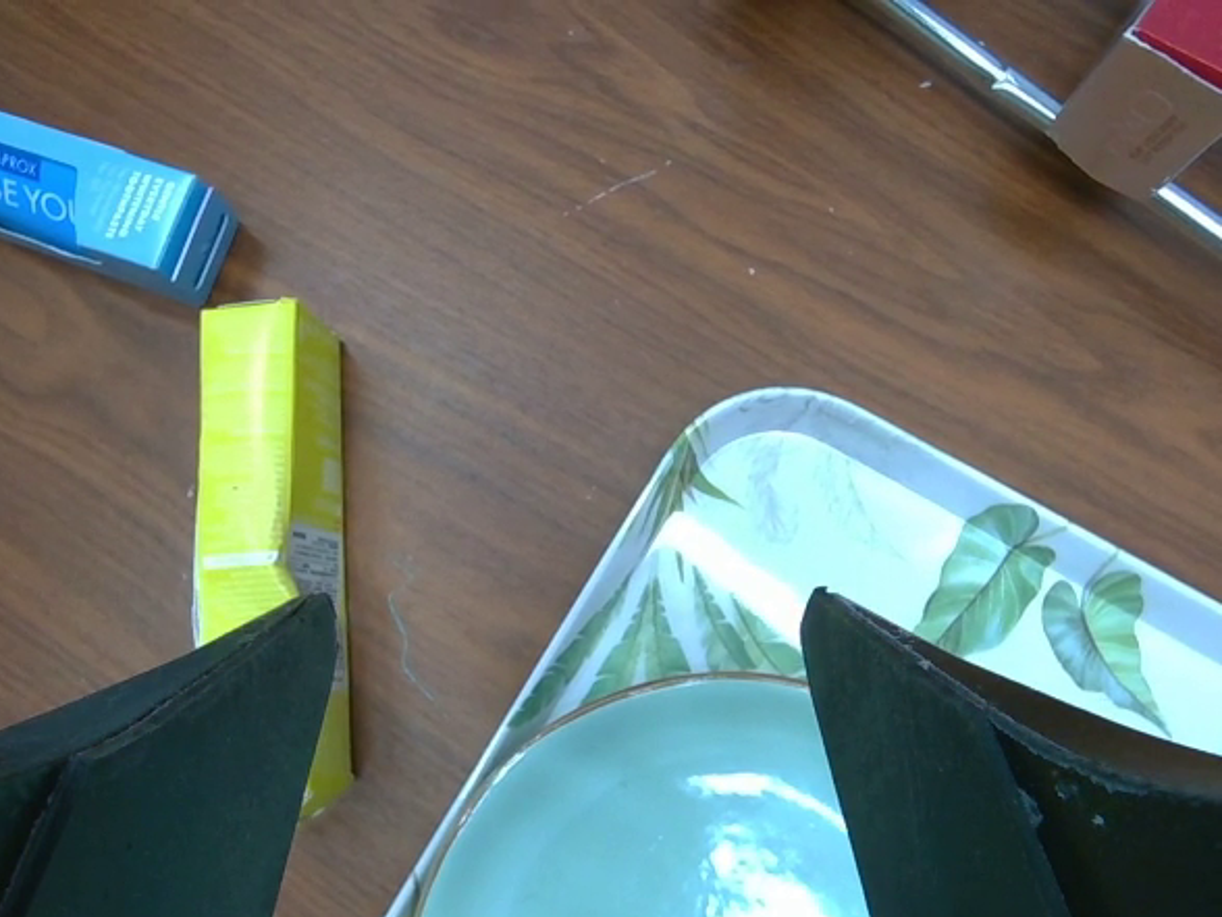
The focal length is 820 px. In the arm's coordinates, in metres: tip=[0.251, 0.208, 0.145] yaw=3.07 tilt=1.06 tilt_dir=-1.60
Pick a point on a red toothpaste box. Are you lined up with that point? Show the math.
Red toothpaste box: at (1141, 119)
Spot straight below the gripper: (594, 634)
Gap right in the picture ≈ 0.161 m
Gap up in the picture ≈ 0.146 m
Picture right, in the arm's axes = (cos(yaw), sin(yaw)) = (cos(3.07), sin(3.07)) = (-0.997, 0.072)
Picture up, in the arm's axes = (-sin(yaw), cos(yaw)) = (-0.072, -0.997)
Move = gap right · picture right + gap up · picture up = 0.161 · (-0.997, 0.072) + 0.146 · (-0.072, -0.997) = (-0.171, -0.134) m
Goal = tip + move = (0.251, 0.208) + (-0.171, -0.134) = (0.080, 0.074) m
Length of the move = √((-0.171)² + (-0.134)²) = 0.217 m
Lined up (within 0.02 m)? 0.217 ≥ 0.02, so no
